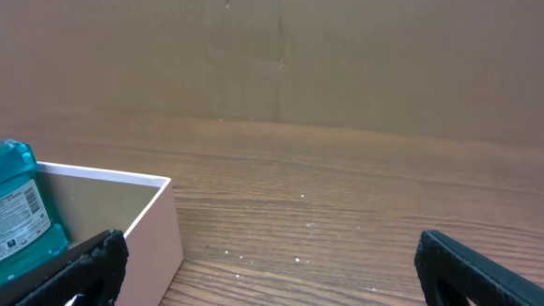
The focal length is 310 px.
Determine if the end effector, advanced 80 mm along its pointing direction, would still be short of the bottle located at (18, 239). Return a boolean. True
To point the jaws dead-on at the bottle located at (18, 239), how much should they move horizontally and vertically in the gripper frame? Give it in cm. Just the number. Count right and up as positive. [-22.4, -12.6]
